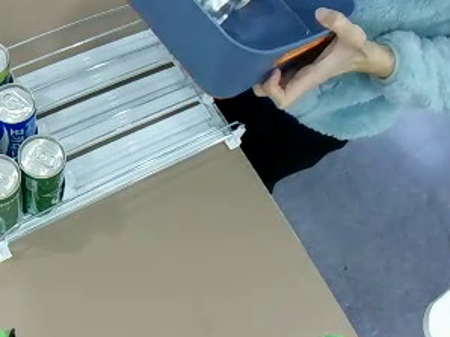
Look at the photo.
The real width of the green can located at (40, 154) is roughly 4.3 cm.
